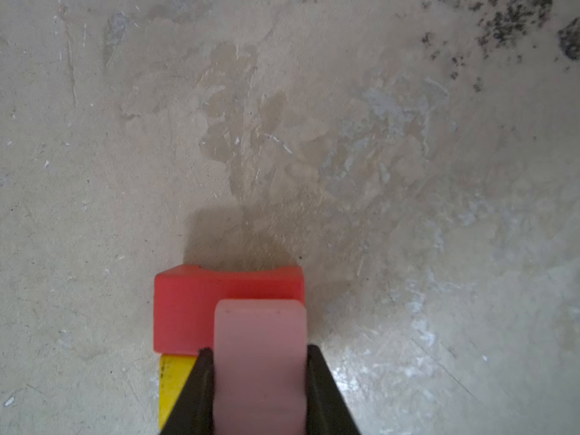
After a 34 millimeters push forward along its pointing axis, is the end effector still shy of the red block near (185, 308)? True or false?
false
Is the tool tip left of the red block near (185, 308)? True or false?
false
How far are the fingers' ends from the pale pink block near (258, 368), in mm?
14 millimeters
